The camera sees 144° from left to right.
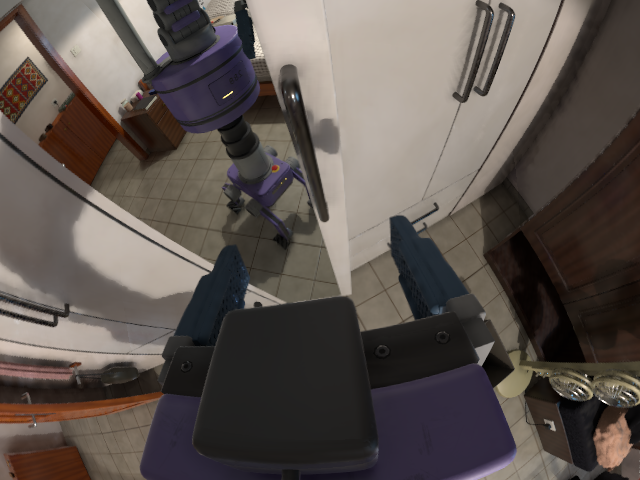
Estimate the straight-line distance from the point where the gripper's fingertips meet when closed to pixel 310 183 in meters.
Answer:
0.137

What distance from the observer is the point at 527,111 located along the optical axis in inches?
26.75

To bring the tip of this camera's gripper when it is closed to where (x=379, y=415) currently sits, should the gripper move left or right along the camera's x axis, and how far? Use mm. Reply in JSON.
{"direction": "right", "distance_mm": 17}

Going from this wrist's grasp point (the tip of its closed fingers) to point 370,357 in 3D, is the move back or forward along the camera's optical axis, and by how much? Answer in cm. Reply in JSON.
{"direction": "back", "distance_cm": 9.5}

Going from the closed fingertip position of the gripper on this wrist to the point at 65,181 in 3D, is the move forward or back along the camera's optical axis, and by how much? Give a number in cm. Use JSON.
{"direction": "forward", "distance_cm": 5.5}

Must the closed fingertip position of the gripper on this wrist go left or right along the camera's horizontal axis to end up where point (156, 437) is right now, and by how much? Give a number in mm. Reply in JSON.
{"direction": "left", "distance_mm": 42}

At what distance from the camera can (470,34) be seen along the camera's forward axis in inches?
12.03

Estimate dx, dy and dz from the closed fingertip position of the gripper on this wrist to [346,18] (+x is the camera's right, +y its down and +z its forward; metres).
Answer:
(0.037, -0.285, 0.077)

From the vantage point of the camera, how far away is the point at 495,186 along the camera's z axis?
146.1cm

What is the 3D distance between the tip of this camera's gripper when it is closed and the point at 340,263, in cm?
56.6

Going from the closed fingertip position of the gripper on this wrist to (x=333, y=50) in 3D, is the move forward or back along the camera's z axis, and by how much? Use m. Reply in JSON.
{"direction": "forward", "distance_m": 0.116}

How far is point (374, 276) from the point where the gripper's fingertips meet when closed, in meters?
1.273

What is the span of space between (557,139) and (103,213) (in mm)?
1796

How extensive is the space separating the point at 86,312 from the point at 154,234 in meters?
0.400

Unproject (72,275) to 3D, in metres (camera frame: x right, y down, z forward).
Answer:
(-0.513, 0.074, 0.346)

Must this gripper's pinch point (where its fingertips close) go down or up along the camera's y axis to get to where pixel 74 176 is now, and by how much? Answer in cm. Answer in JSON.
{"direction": "up", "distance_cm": 8.8}

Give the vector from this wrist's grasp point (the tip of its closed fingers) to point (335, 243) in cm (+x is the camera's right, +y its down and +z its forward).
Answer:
(3.7, 0.2, 40.4)

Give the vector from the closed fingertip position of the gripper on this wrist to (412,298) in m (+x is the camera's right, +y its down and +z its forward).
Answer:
(0.049, 0.023, -0.039)

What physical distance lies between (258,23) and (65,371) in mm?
1321

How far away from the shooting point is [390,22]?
25.6 centimetres
